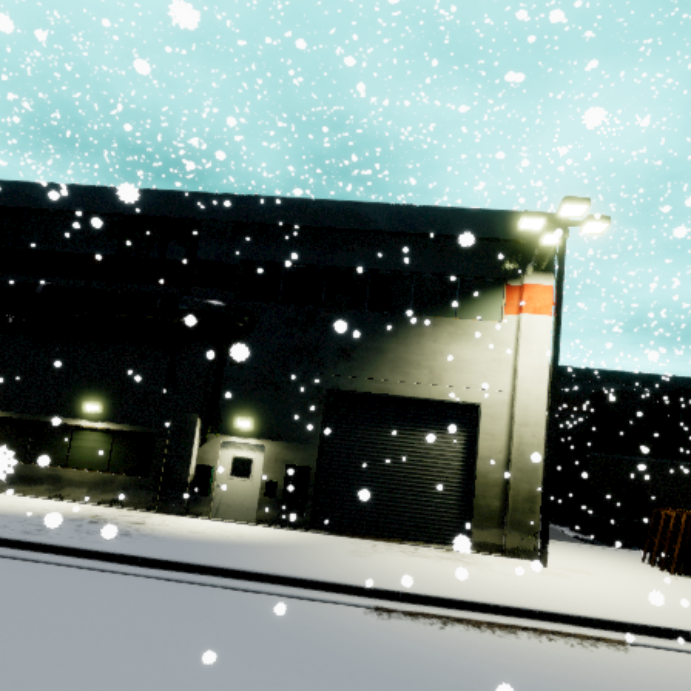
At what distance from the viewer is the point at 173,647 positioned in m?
5.89

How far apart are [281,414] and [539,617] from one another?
32.9 feet

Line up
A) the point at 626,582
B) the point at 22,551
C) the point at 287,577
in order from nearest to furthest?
the point at 287,577, the point at 22,551, the point at 626,582

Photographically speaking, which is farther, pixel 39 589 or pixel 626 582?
pixel 626 582

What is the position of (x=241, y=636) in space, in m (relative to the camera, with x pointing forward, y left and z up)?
(6.43, 1.40, -3.97)

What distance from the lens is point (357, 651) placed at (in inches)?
245

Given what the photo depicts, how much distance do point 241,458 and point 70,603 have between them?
8997mm

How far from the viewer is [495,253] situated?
1652 cm

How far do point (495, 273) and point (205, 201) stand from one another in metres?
10.3

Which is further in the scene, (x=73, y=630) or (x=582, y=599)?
(x=582, y=599)

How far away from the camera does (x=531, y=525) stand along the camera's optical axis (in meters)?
14.1

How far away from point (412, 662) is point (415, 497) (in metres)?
9.35

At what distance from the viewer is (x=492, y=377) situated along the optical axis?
15.6 metres

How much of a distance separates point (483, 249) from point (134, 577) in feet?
44.9

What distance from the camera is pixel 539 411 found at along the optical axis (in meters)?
14.9

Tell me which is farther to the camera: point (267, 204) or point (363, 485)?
point (267, 204)

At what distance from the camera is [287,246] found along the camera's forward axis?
1753 cm

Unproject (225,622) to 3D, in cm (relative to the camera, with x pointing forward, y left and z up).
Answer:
(689, 172, -403)

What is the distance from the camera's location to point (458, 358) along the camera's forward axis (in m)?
15.8

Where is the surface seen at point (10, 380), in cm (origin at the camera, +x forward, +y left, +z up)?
(1766, 1159, -129)

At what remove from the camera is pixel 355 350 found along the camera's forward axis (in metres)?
16.3

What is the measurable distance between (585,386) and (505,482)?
82.4 ft

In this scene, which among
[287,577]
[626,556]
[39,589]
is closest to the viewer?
[39,589]
